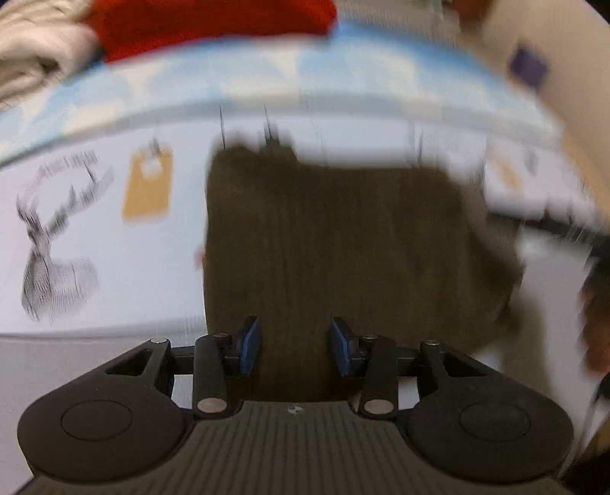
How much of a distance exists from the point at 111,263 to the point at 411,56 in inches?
34.69

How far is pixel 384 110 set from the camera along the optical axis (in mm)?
457

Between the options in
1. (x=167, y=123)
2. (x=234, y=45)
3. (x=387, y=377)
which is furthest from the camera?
(x=234, y=45)

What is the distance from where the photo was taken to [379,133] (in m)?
0.417

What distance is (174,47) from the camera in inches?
19.33

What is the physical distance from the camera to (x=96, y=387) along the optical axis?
5.6cm

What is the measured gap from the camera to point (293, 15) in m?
0.486

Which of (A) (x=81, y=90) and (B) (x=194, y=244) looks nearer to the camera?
(B) (x=194, y=244)

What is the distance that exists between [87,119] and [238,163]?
0.375 m

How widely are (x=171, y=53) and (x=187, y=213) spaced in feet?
1.617

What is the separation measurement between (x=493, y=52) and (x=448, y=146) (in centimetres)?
116.0

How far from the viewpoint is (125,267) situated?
258 mm

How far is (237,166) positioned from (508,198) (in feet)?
1.497

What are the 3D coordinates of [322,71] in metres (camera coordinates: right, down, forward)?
(0.052, -0.376, 0.493)

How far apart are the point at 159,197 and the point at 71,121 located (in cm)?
31.1

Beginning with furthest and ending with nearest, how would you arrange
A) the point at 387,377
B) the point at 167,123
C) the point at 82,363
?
1. the point at 167,123
2. the point at 82,363
3. the point at 387,377

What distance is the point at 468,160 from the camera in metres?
0.425

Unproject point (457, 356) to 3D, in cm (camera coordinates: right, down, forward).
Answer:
(5.5, 3.5, 8.2)

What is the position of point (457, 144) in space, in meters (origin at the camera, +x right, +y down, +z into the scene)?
(0.302, -0.209, 0.445)

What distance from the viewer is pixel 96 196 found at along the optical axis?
29.4 cm

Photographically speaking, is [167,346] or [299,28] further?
[299,28]

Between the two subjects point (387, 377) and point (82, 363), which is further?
point (82, 363)

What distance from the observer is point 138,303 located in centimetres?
24.3
